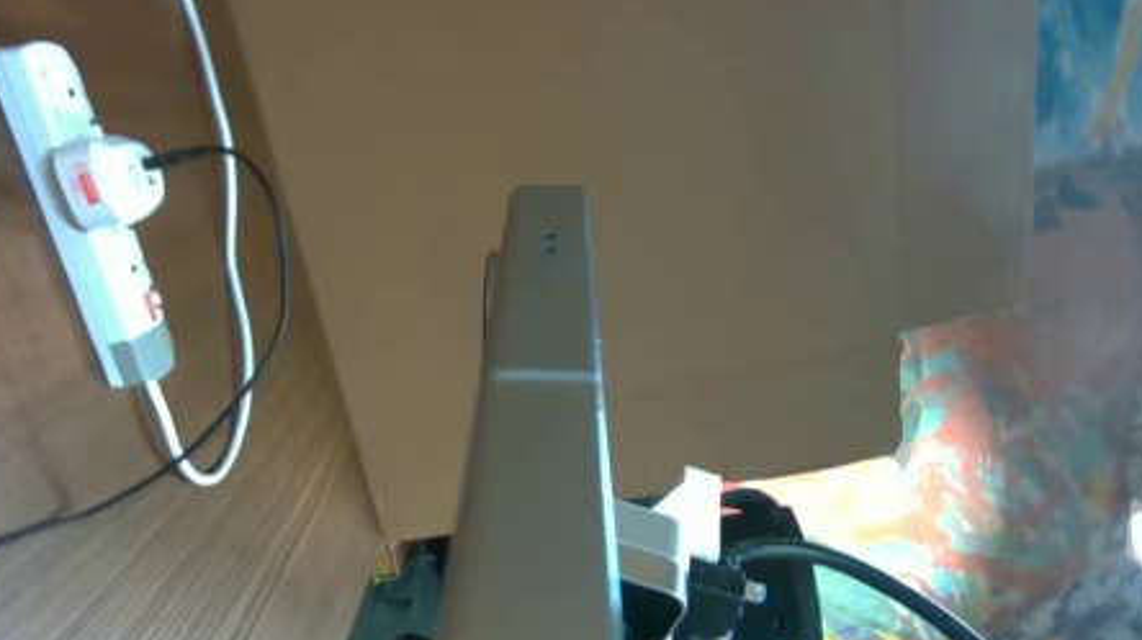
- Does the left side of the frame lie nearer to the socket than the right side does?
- yes
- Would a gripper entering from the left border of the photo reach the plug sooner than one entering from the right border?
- yes
